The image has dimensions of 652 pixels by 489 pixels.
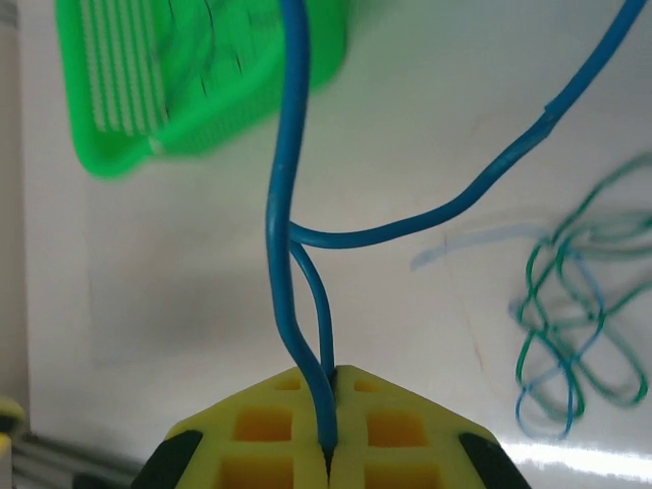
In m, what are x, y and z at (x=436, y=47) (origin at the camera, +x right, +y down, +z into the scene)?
(0.076, -0.133, 0.268)

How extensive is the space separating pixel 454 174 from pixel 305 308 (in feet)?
0.499

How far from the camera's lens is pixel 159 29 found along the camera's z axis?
0.419m

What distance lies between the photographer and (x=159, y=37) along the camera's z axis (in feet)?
1.369

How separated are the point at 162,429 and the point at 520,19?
0.476 meters

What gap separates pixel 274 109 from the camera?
32.3cm

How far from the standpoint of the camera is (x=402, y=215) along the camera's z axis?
27.8 cm

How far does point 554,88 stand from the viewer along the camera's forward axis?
0.228m

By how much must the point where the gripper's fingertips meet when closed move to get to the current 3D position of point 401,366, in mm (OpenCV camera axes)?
(52, 50, 182)

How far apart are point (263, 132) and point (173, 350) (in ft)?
0.789

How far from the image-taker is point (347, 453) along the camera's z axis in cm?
5.8

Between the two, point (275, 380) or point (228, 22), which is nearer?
point (275, 380)

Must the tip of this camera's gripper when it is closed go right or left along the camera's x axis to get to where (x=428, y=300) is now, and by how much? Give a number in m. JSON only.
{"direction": "right", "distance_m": 0.068}

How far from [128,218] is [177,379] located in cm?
19.5

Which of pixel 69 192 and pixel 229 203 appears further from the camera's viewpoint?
pixel 69 192

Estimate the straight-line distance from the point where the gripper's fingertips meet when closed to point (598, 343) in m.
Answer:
0.190

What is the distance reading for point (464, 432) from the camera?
64 mm

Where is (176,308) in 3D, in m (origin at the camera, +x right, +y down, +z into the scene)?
(-0.152, 0.066, 0.412)

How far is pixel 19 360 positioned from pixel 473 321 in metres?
0.727

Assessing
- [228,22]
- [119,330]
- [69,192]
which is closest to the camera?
[228,22]

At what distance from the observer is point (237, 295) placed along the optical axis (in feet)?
1.195

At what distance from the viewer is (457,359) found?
0.255m

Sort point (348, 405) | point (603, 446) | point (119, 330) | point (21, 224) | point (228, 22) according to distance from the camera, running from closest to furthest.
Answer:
point (348, 405), point (603, 446), point (228, 22), point (119, 330), point (21, 224)

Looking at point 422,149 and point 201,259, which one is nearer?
point 422,149

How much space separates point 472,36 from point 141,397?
468 mm

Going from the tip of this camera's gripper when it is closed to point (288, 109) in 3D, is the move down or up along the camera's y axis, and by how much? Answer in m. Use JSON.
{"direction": "up", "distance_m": 0.051}

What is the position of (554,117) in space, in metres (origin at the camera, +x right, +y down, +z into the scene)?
(0.131, -0.072, 0.225)
